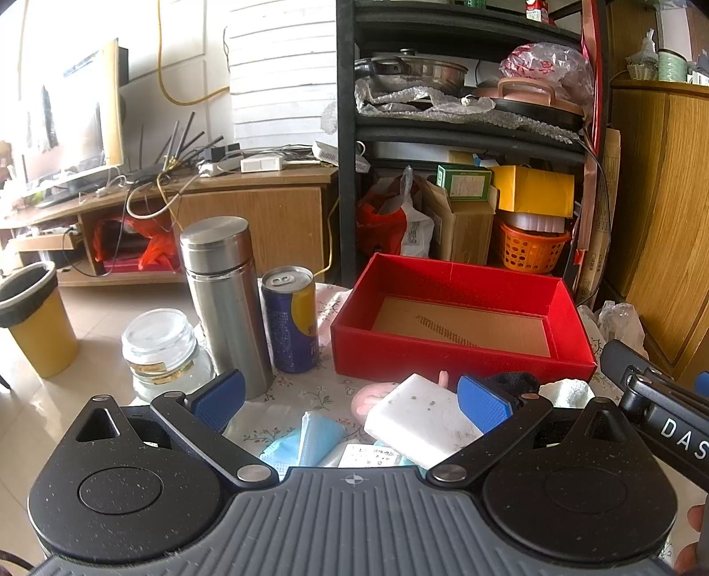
(1) Depth estimate for the point at <421, 421>, please. Use centimetres.
Solution: Its depth is about 19.0 centimeters.
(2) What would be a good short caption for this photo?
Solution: A black gripper faces a cluttered table in a room with shelves and a desk.
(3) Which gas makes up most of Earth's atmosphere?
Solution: Nitrogen
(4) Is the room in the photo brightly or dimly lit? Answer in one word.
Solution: Brightly
(5) quick check: the open red box at <461, 355> or the blue face mask at <310, 437> closer to cam?
Solution: Closer: the blue face mask
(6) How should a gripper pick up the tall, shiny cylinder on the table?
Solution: Grip it firmly around the middle, keeping it upright.
(7) How far from the camera would you say the steel flask at <222, 301> is (centimetres)?
Solution: Depth: 26.7 centimeters.
